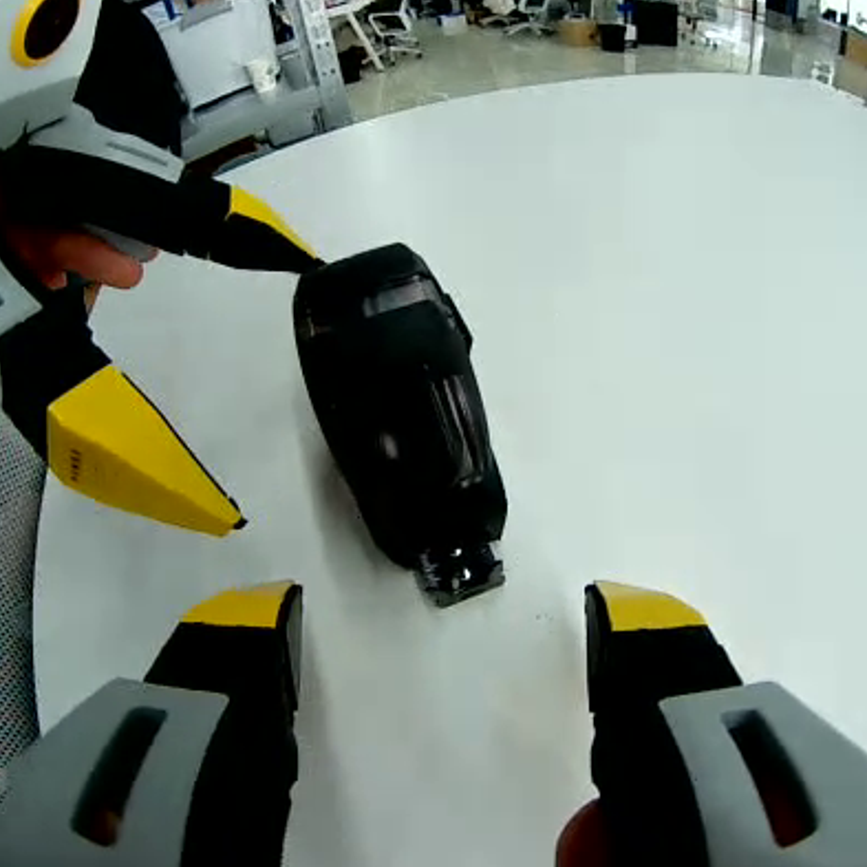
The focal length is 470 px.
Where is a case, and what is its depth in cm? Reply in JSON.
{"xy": [402, 402], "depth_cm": 12.0}
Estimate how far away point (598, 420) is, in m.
0.184
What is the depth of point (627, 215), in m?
0.278
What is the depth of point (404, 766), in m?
0.109
